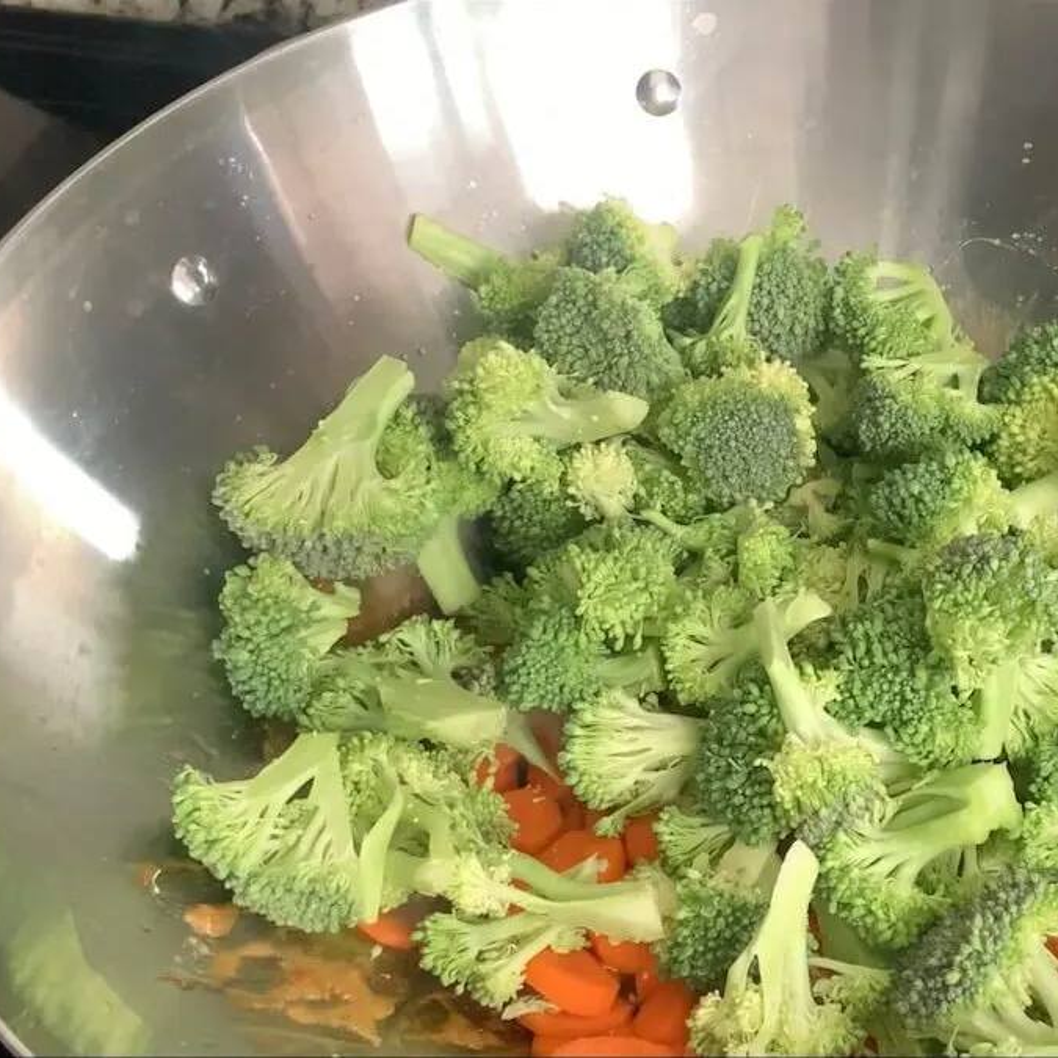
What distance is there between the green broccoli floret at column 999, row 975 and the sliced carrot at column 613, row 1047 (m)? Answer in JSON. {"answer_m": 0.085}
Depth estimate for the green broccoli floret at column 999, row 975, please. I need it in m. Answer in JSON. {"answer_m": 0.432}
How long is the sliced carrot at column 613, row 1047, as best you can tell (m)? Answer in JSON. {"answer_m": 0.027}
